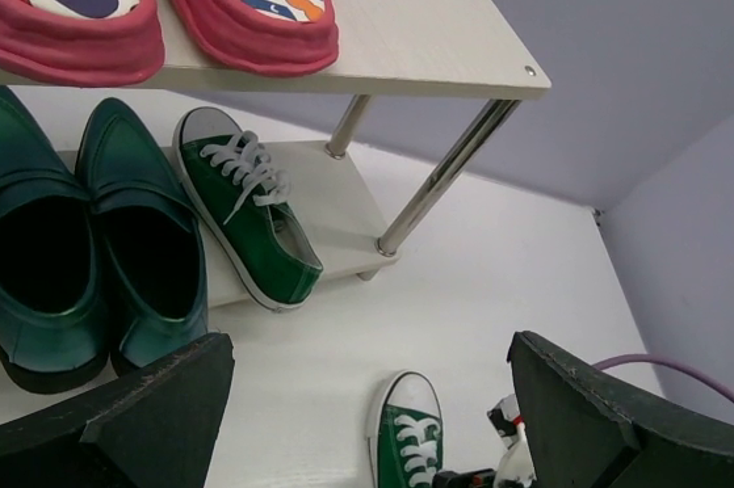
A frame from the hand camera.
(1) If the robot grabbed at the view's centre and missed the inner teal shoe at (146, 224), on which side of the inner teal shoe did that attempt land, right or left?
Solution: right
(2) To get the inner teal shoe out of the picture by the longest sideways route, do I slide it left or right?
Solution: right
